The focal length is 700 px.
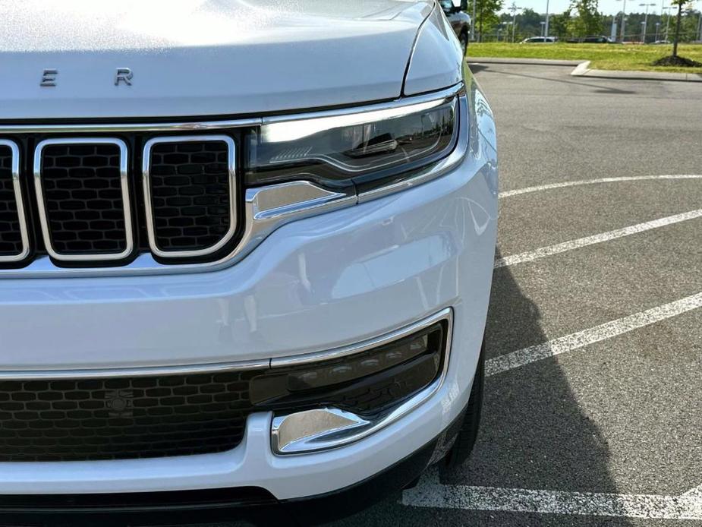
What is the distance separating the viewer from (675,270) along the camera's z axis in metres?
4.02

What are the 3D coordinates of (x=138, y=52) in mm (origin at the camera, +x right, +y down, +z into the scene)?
(-430, -428, 1421)

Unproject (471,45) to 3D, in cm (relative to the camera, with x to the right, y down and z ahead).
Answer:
(582, -1052, 3381)

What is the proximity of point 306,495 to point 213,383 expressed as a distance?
331mm

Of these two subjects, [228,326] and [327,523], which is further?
[327,523]

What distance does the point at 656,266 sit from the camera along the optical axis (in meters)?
4.08

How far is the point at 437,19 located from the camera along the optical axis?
2.21 m

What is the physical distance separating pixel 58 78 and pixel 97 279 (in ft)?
1.31

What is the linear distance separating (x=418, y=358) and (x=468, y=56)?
2259 centimetres

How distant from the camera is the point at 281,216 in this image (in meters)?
1.43

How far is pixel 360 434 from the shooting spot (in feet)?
5.08

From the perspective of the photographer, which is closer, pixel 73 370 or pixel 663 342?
pixel 73 370

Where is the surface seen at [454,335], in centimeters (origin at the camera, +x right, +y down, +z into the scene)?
(24, 17, 164)

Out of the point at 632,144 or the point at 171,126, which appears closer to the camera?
the point at 171,126

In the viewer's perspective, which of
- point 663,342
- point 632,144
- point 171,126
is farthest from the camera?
point 632,144

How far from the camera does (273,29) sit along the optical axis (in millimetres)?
1595

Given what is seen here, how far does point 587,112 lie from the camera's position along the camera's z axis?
33.3ft

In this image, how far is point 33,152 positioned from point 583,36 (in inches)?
3143

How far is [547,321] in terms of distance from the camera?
342 centimetres

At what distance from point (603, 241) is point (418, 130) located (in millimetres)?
3230

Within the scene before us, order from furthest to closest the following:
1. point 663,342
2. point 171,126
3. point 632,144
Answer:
point 632,144 > point 663,342 > point 171,126

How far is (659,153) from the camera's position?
23.5 feet

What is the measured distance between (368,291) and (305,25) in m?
0.68
